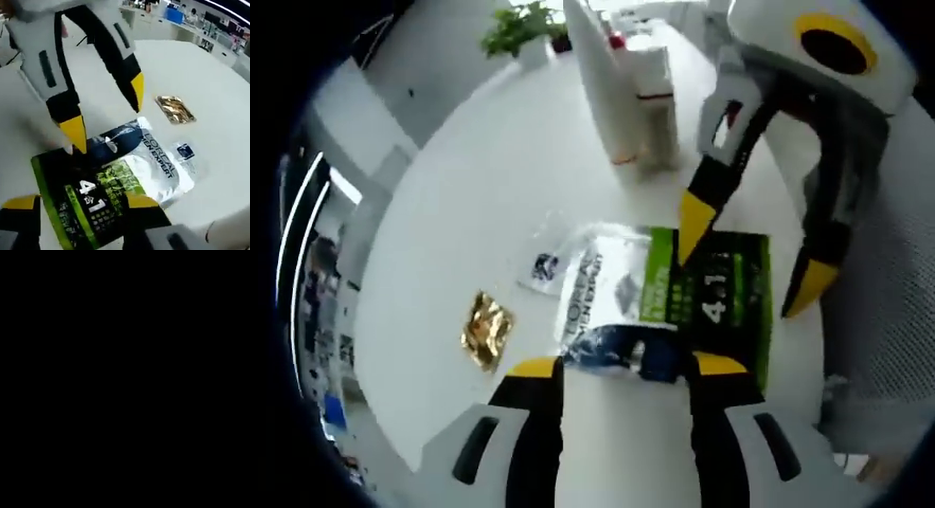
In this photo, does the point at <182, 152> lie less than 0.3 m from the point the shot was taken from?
yes
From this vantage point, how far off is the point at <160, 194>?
The camera sees the point at <160, 194> at a depth of 0.148 m.
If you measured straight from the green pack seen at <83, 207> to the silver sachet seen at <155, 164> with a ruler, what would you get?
The silver sachet seen at <155, 164> lies at a distance from the green pack seen at <83, 207> of about 0.092 m.
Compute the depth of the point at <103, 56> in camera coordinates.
The camera sees the point at <103, 56> at a depth of 0.135 m.
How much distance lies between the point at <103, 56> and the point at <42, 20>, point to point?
The segment joining the point at <103, 56> and the point at <42, 20> has a length of 0.074 m.
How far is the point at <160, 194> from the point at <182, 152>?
The point at <160, 194> and the point at <182, 152> are 0.070 m apart.
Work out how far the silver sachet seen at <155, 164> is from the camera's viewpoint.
The distance from the camera to the silver sachet seen at <155, 164> comes out to 0.171 m.
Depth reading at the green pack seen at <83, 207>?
Along the camera's viewing axis, the green pack seen at <83, 207> is 0.121 m out.
